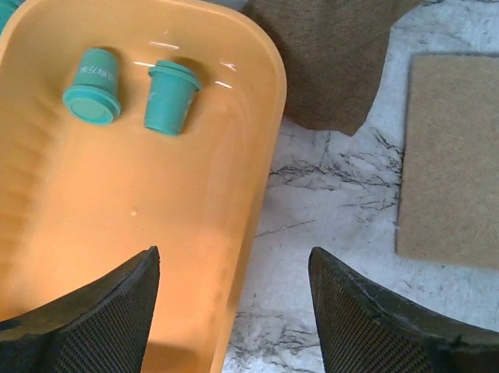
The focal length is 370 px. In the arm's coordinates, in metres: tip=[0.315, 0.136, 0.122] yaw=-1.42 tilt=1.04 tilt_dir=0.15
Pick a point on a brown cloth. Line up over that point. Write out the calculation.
Brown cloth: at (329, 34)
Going straight down, the gripper lands at: (228, 263)
Gap right in the image ≈ 0.058 m
Gap up in the image ≈ 0.134 m
Image right, in the arm's axes = (cos(yaw), sin(yaw)) = (cos(-1.42), sin(-1.42)) = (0.150, -0.989)
Image up, in the arm's axes = (-sin(yaw), cos(yaw)) = (0.989, 0.150)
Move = gap right × image right + gap up × image up = 0.058 × (0.150, -0.989) + 0.134 × (0.989, 0.150) = (0.141, -0.037) m
Goal = tip + move = (0.315, 0.136) + (0.141, -0.037) = (0.456, 0.099) m
Distance to move = √(0.141² + (-0.037)²) = 0.146 m
Lined up before moving (within 0.02 m)? 0.146 ≥ 0.02, so no
